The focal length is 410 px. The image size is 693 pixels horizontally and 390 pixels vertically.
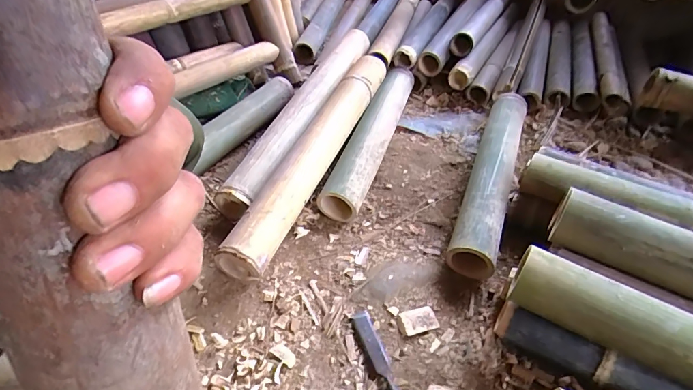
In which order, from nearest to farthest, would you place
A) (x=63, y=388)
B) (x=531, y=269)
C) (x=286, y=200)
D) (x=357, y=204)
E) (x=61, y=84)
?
(x=61, y=84) → (x=63, y=388) → (x=531, y=269) → (x=286, y=200) → (x=357, y=204)

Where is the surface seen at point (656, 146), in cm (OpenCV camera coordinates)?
(68.2, -10.6, 90.6)

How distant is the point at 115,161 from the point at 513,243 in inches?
28.31

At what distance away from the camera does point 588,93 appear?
1000mm

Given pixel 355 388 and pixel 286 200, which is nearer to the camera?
pixel 355 388

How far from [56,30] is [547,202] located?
28.36 inches

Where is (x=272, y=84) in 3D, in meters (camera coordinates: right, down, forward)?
(-0.182, -0.272, 1.015)

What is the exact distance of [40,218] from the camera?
0.117 m

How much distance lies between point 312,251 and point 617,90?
84.7 centimetres

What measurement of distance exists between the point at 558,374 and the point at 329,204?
0.426 m

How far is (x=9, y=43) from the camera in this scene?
0.103m

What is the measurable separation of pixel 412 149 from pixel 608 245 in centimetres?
46.3

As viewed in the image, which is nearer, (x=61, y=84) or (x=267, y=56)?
(x=61, y=84)

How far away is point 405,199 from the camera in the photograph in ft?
2.611

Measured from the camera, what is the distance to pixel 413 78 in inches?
40.67

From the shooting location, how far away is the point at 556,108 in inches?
39.65

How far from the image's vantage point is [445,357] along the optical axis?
1.868 feet

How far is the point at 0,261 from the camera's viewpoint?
119 mm

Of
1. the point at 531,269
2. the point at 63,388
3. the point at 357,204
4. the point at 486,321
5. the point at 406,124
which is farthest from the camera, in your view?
the point at 406,124

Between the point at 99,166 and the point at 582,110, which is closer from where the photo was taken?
the point at 99,166

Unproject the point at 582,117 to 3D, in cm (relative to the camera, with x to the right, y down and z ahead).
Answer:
(57.4, -18.9, 100.3)

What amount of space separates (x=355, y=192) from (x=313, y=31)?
2.432 ft

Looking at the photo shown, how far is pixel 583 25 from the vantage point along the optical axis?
46.96 inches
